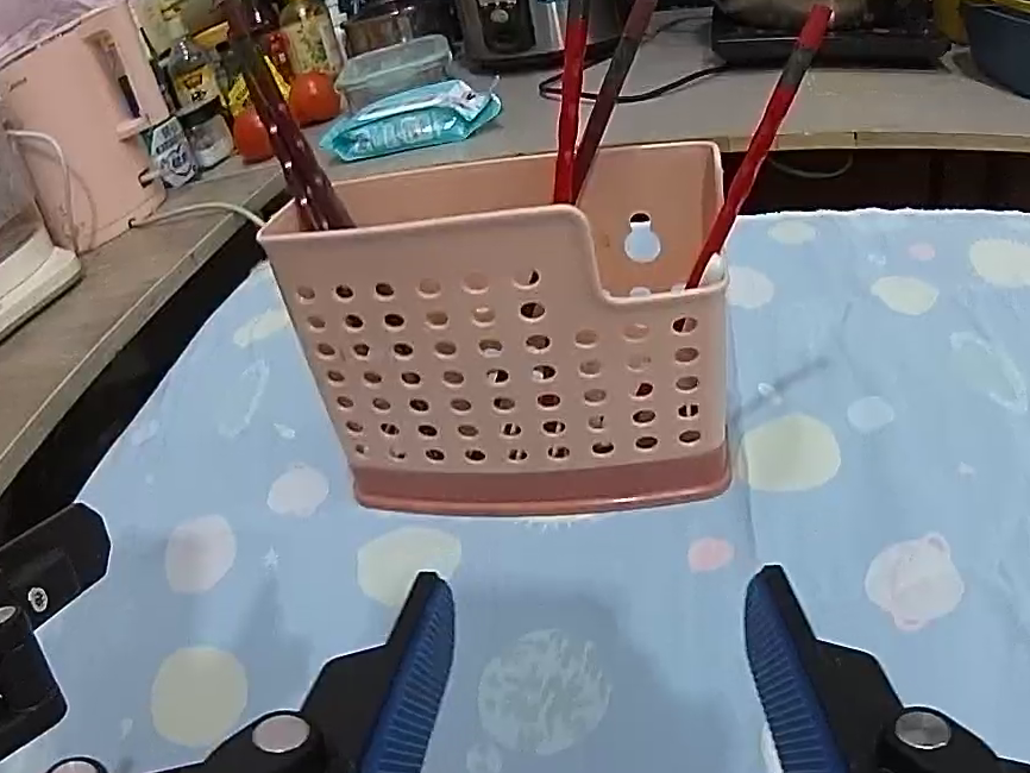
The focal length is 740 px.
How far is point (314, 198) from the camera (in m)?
0.301
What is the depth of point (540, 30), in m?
0.850
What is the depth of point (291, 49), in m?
0.981
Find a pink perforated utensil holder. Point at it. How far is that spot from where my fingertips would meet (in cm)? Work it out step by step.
Where the fingertips would meet: at (606, 611), depth ~ 12.9 cm
Pink perforated utensil holder: at (512, 352), depth ~ 28.7 cm
Ahead = object depth - fingertip depth = 28.7 - 12.9 = 15.8 cm
Right of the fingertips ~ -3.6 cm
Down from the fingertips ~ -5.8 cm
Straight-line distance = sqrt(ahead**2 + right**2 + down**2) = sqrt(15.8**2 + (-3.6)**2 + (-5.8)**2) = 17.2 cm
